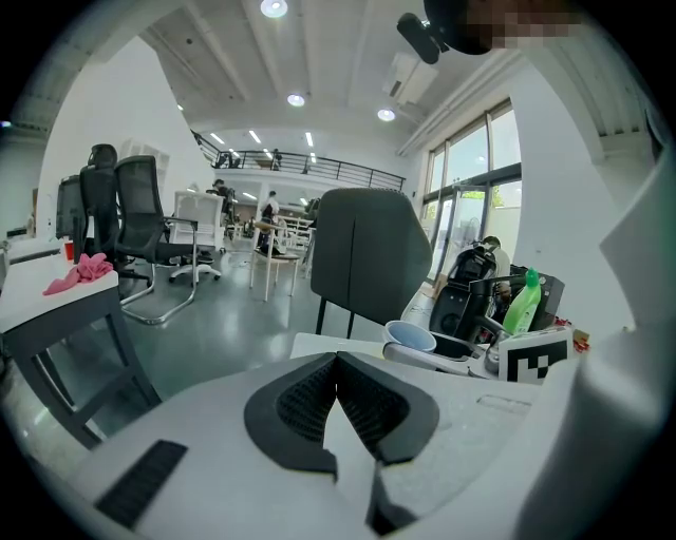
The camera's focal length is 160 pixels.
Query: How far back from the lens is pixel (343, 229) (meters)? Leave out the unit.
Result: 0.487
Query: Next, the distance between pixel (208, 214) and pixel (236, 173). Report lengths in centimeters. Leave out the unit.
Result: 551.8
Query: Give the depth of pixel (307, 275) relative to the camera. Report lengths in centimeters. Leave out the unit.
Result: 252.1
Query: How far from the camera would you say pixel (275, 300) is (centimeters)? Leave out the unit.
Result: 144.8
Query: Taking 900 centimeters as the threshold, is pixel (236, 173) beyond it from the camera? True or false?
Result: False
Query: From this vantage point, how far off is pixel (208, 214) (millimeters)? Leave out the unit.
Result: 1190
